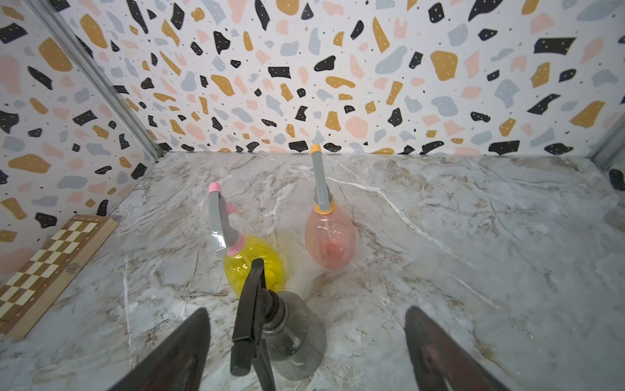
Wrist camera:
Query: What's the approach-axis offset to the pink bottle from the fingertips (inches)? Say it as you would aloud.
Result: eight inches
